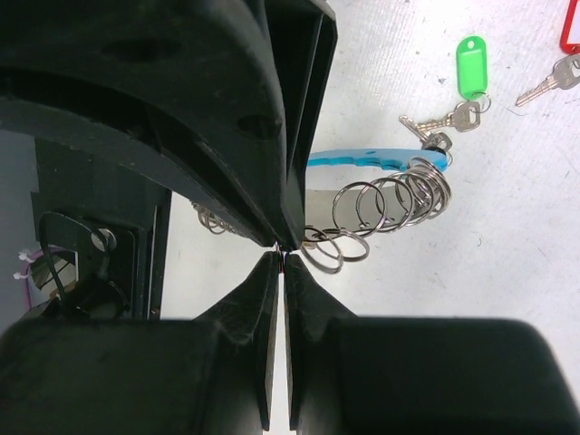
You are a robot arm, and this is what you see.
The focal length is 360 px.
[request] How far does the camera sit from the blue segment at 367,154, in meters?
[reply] 0.314 meters
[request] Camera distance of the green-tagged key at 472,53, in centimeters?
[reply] 28.7 centimeters
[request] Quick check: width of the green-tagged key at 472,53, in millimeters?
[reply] 23 millimeters
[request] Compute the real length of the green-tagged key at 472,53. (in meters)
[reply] 0.049 meters
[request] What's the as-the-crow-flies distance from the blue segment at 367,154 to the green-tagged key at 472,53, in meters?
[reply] 0.115 meters
